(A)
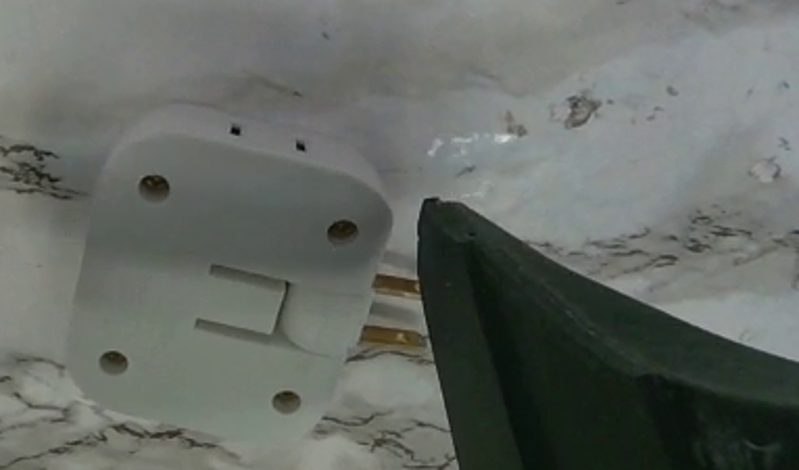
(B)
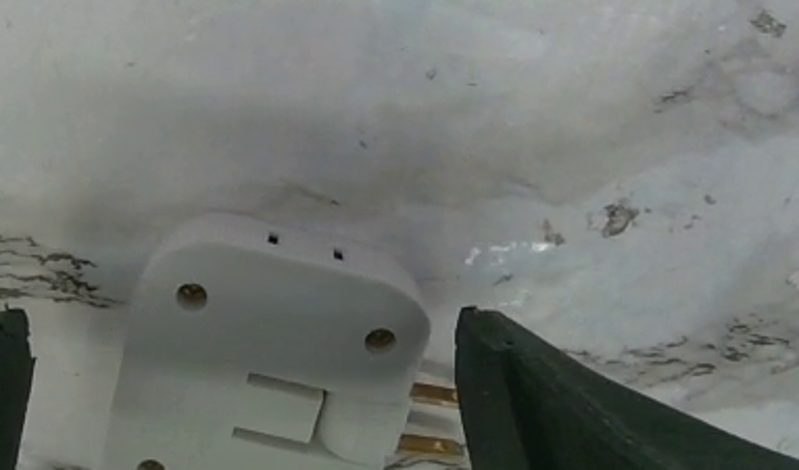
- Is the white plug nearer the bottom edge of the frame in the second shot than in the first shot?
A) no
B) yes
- B)
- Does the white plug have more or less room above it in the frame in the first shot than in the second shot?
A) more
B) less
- B)
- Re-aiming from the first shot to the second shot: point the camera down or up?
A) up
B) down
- A)
